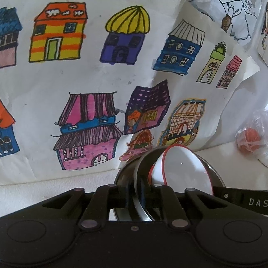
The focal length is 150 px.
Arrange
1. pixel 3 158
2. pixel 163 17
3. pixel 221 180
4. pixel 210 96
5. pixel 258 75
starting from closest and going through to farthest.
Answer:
pixel 163 17, pixel 3 158, pixel 221 180, pixel 210 96, pixel 258 75

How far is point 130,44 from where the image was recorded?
0.113m

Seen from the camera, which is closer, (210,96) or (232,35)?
(232,35)

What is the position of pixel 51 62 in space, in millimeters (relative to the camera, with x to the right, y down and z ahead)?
(-62, -55, 96)

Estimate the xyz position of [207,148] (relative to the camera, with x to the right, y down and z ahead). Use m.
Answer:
(0.168, 0.031, 0.324)

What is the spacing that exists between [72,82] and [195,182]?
16.7 centimetres

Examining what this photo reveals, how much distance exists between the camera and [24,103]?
0.106 meters

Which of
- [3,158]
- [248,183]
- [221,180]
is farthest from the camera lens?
[248,183]

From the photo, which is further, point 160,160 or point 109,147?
point 109,147

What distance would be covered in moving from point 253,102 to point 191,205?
14.90 inches

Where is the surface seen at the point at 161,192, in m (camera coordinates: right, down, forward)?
(0.018, 0.037, 0.092)

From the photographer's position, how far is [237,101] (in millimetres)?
264

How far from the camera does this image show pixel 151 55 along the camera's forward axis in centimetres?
12.7

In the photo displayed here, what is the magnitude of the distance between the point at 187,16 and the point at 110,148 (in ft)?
0.575

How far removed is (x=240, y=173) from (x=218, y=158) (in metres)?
0.072

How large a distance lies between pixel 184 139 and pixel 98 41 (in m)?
0.198

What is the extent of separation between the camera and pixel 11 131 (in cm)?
11.4

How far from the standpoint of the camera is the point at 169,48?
12.9 cm

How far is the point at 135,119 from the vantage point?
0.173m

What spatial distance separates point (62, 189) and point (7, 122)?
4.26 inches

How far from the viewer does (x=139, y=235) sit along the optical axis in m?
0.051

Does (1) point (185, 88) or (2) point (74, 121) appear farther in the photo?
(1) point (185, 88)

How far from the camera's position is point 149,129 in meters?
0.198
